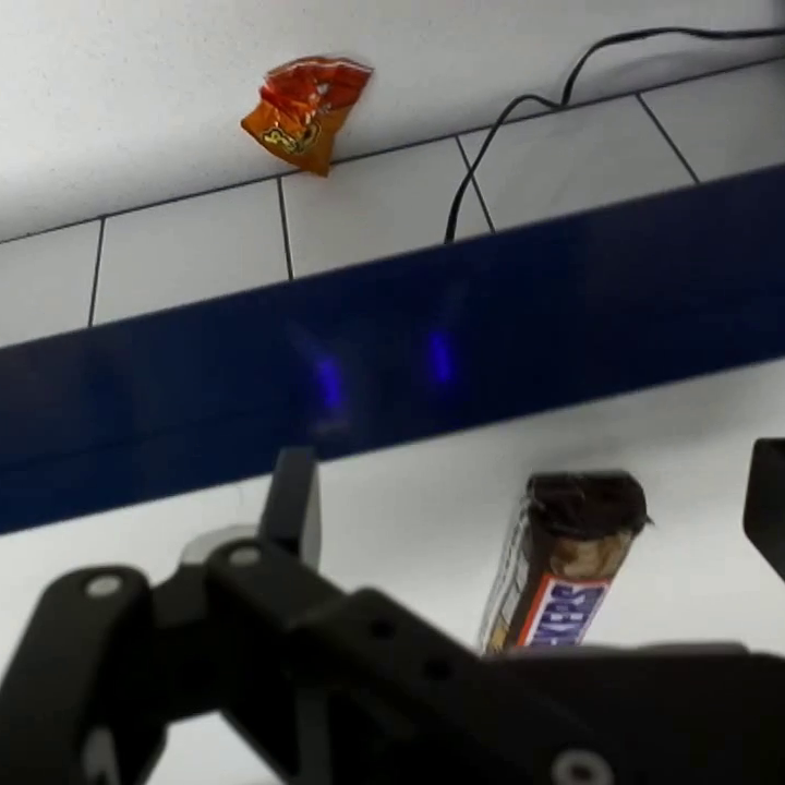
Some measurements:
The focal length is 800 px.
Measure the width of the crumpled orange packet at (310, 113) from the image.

9.3 centimetres.

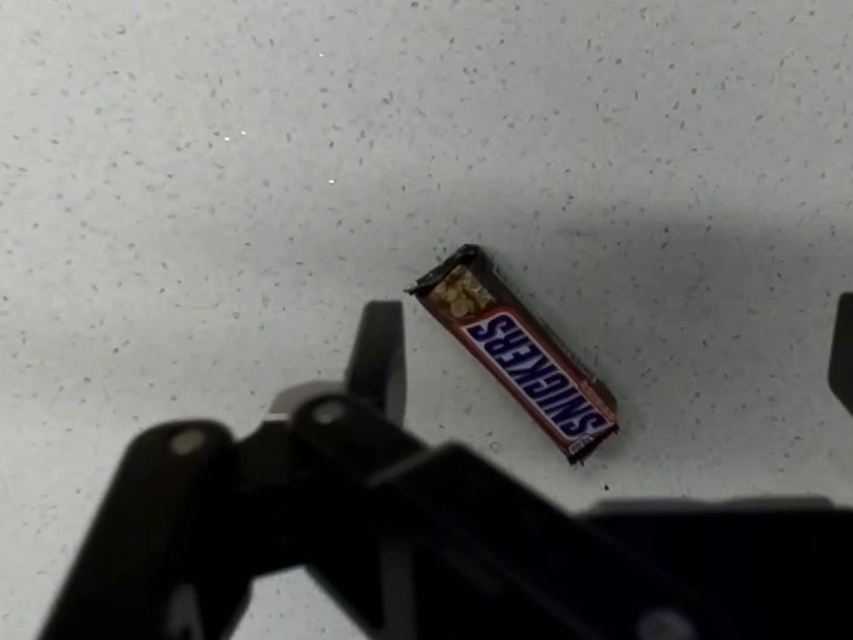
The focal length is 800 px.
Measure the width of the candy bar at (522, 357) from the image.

3.1 centimetres.

